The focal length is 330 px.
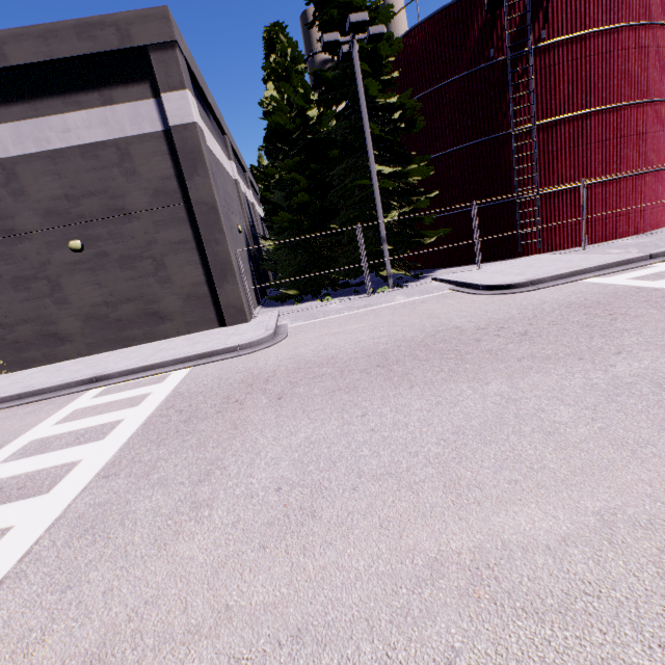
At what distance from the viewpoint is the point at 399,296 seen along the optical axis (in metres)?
13.6

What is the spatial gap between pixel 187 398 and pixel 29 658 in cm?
491

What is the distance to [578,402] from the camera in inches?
167

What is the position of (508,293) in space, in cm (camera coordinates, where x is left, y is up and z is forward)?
(-561, 124, 1059)

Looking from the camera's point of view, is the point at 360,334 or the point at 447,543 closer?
the point at 447,543

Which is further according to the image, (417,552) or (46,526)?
(46,526)

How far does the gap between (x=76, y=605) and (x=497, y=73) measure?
854 inches

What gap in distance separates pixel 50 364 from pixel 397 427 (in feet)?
49.4

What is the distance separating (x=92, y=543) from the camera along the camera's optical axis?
3.53m

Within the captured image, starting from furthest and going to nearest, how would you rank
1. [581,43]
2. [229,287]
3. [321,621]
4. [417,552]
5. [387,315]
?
1. [581,43]
2. [229,287]
3. [387,315]
4. [417,552]
5. [321,621]

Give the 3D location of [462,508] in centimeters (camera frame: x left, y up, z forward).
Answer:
(-119, -160, 303)

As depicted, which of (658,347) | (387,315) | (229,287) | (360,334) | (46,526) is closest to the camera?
(46,526)

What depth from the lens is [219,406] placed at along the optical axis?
21.1ft

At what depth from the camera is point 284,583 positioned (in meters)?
2.67

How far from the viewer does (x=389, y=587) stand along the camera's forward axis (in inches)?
97.5

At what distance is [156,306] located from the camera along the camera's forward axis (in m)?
13.3

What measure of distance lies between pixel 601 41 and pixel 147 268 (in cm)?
2173

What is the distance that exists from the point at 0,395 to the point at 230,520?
10.7m

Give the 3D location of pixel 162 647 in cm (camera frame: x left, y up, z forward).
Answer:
(122, -226, 238)

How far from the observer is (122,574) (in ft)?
10.1

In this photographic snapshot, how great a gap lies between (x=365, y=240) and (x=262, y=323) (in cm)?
755

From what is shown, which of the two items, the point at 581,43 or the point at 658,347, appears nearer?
the point at 658,347

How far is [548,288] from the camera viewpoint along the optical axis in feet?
33.9
